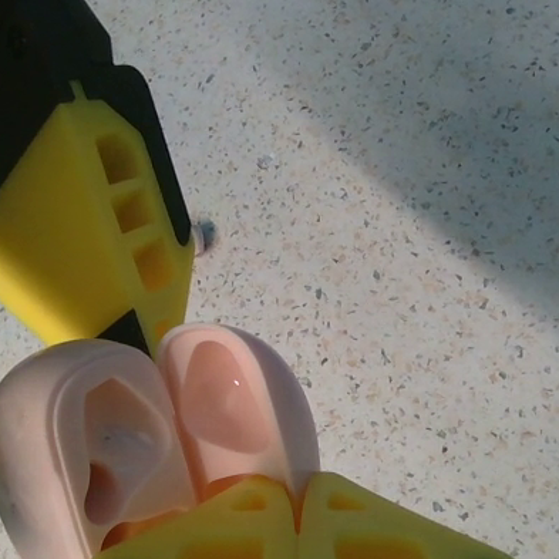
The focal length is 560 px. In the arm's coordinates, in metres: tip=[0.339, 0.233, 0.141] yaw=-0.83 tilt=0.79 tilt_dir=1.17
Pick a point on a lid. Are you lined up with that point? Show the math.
Lid: at (239, 400)
Where the gripper would land, going straight down: (433, 465)
Gap right in the image ≈ -0.005 m
Gap up in the image ≈ 0.017 m
Image right, in the arm's axes = (cos(yaw), sin(yaw)) = (cos(-0.83), sin(-0.83)) = (0.675, -0.738)
Image up, in the arm's axes = (-sin(yaw), cos(yaw)) = (0.738, 0.675)
Move = gap right × image right + gap up × image up = -0.005 × (0.675, -0.738) + 0.017 × (0.738, 0.675) = (0.009, 0.015) m
New position = tip + move = (0.339, 0.233) + (0.009, 0.015) = (0.348, 0.248) m
Length of the move = √(0.009² + 0.015²) = 0.017 m
Lined up (within 0.02 m)? 0.017 < 0.02, so yes
